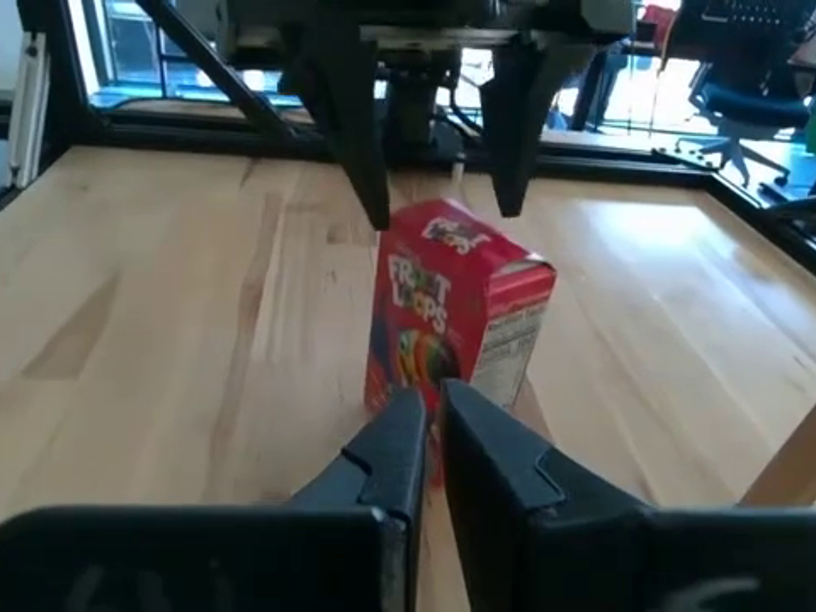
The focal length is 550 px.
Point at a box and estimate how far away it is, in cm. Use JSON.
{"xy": [464, 286], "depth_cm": 22.2}
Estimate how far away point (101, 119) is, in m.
0.586
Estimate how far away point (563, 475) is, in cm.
6.7
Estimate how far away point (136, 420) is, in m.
0.292
